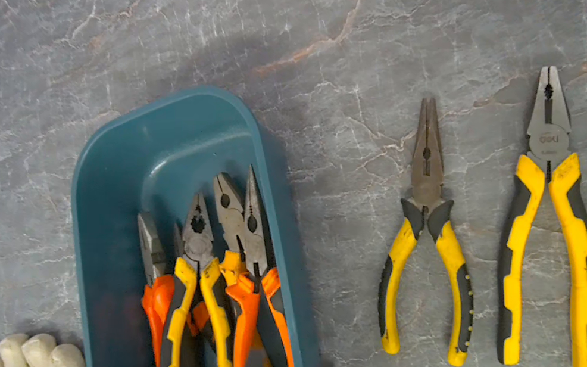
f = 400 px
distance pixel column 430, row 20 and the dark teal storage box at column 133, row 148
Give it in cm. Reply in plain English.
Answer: Pixel column 430, row 20 and the dark teal storage box at column 133, row 148 sit about 24.5 cm from each other.
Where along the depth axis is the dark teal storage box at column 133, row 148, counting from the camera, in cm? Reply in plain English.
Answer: In camera coordinates, the dark teal storage box at column 133, row 148 has a depth of 33.0 cm.
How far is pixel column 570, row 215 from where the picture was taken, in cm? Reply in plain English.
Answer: Looking through the camera, pixel column 570, row 215 is about 22.6 cm away.
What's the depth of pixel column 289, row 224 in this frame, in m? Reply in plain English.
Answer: Pixel column 289, row 224 lies at roughly 0.279 m from the camera.
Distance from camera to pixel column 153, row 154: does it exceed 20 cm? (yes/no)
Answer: yes
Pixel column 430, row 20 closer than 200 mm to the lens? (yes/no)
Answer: no
